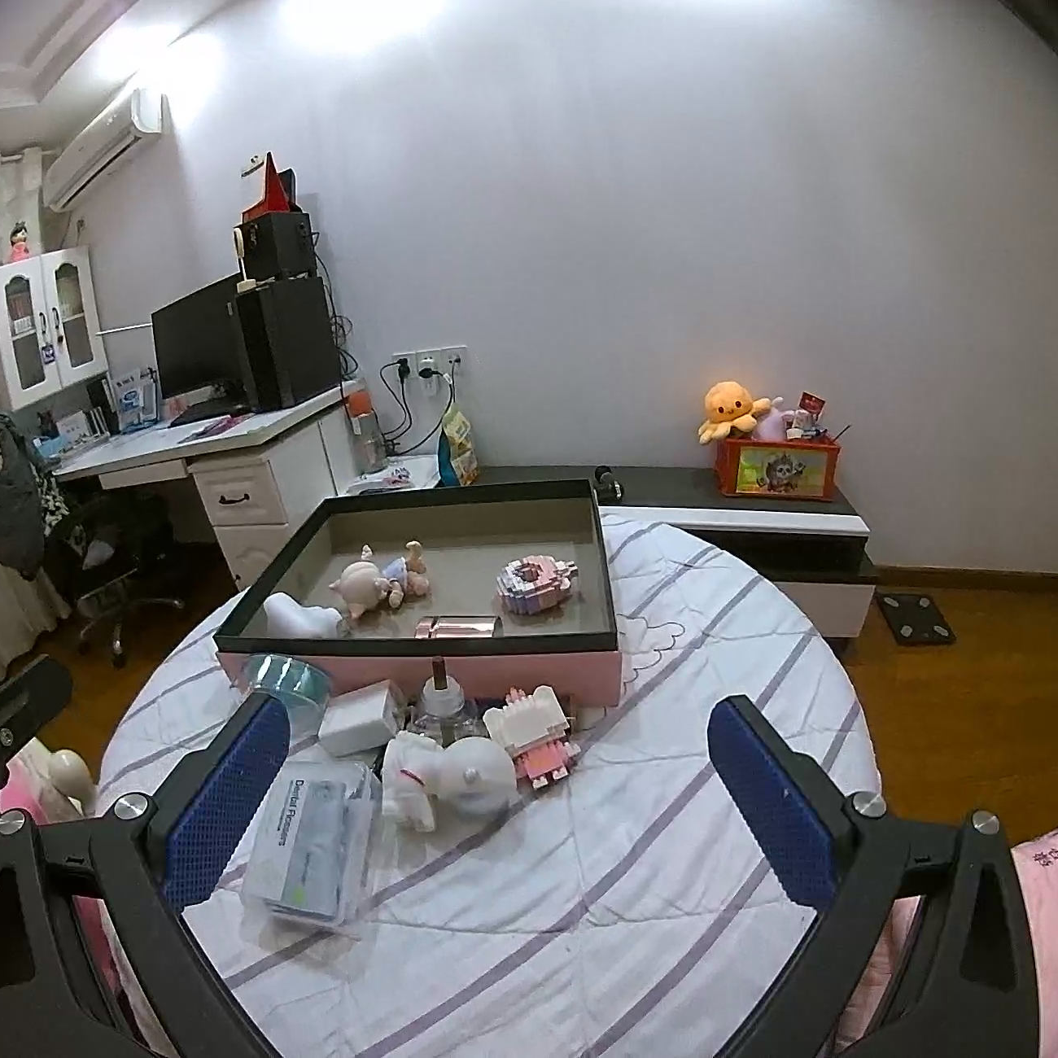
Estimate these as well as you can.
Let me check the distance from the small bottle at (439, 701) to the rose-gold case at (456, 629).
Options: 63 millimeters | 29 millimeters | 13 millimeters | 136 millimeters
63 millimeters

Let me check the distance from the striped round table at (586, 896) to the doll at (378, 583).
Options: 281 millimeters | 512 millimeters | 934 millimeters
281 millimeters

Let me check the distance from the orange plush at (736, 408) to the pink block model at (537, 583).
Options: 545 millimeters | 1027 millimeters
1027 millimeters

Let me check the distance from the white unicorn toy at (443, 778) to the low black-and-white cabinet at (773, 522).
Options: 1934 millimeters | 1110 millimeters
1110 millimeters

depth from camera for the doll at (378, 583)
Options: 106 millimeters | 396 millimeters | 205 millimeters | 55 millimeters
396 millimeters

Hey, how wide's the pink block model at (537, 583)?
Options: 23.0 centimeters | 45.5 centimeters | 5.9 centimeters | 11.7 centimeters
5.9 centimeters

